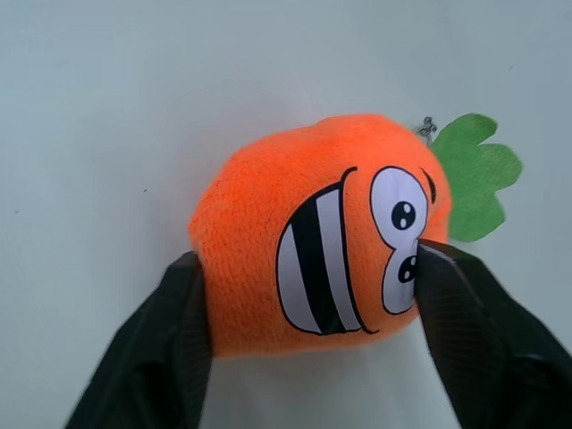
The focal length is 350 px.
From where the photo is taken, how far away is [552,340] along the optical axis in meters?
0.06

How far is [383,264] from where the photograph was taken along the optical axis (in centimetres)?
8.8

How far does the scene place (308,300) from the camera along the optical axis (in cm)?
8.3

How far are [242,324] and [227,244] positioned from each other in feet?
0.07

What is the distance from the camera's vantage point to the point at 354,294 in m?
0.09

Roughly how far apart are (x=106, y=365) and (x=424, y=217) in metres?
0.08

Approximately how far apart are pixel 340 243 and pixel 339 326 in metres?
0.02

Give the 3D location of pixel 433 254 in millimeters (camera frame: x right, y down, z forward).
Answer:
(36, 10, 84)

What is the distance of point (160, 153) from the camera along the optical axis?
0.11 m

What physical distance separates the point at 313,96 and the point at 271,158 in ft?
0.19

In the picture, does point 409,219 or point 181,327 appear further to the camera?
point 409,219

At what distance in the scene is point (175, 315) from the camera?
0.07 m

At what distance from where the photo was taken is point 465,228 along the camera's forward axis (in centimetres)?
12.7

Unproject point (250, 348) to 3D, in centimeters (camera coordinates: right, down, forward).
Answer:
(-0.8, 3.3, 8.7)

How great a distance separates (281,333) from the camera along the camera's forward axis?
84 millimetres

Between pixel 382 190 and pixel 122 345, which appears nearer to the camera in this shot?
pixel 122 345

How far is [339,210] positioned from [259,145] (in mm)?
29

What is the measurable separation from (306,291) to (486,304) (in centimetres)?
3.7

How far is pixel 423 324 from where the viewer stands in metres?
0.09

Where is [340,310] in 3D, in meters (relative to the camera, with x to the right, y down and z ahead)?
(0.014, 0.023, 0.085)
